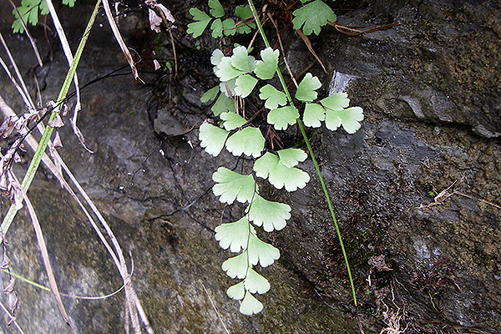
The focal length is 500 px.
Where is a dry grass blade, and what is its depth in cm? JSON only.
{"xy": [357, 31], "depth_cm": 28.5}
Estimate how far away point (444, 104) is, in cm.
27.2
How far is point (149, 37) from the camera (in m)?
0.369
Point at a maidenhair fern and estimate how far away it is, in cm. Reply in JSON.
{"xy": [266, 163], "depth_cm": 28.7}
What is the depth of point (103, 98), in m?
0.380
